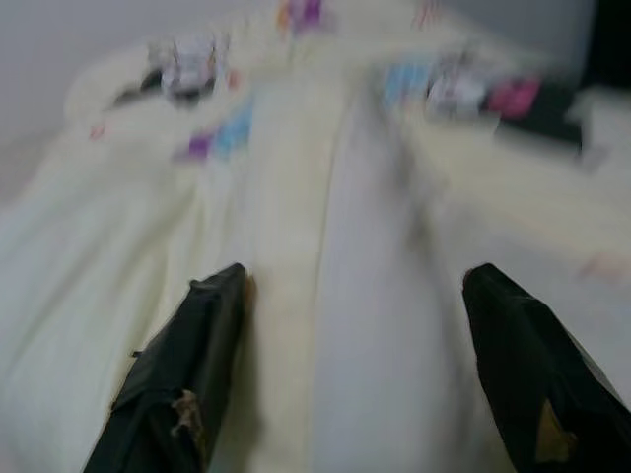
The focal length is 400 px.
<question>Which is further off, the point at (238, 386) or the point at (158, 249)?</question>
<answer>The point at (158, 249)</answer>
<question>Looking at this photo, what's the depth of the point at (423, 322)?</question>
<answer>9.2 cm</answer>
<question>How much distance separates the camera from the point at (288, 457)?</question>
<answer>8.2 cm</answer>
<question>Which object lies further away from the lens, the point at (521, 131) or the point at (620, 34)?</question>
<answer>The point at (620, 34)</answer>
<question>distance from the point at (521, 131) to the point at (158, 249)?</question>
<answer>27.2 cm</answer>
